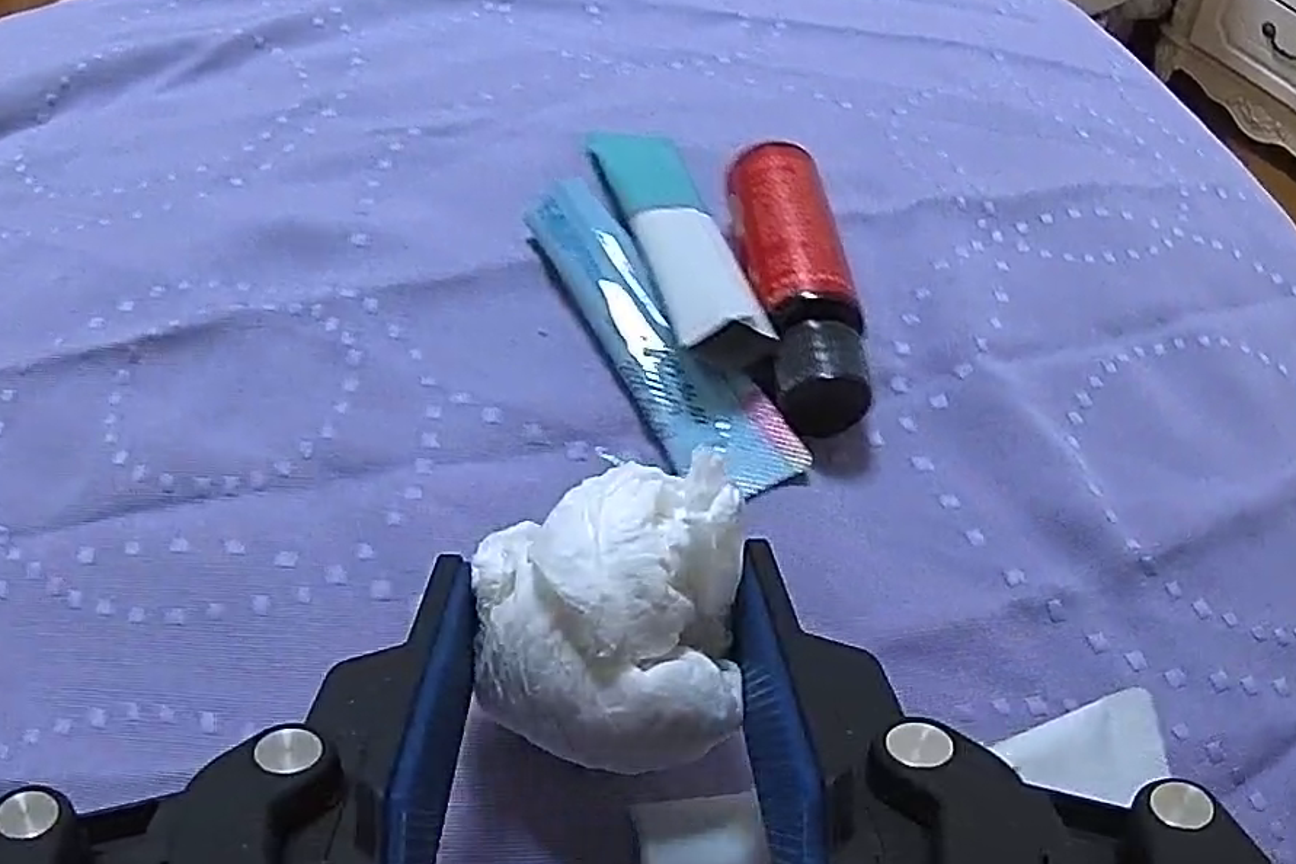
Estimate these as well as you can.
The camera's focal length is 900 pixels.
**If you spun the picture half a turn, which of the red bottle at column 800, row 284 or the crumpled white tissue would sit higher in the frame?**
the crumpled white tissue

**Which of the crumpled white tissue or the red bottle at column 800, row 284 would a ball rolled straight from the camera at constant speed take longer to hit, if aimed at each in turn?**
the red bottle

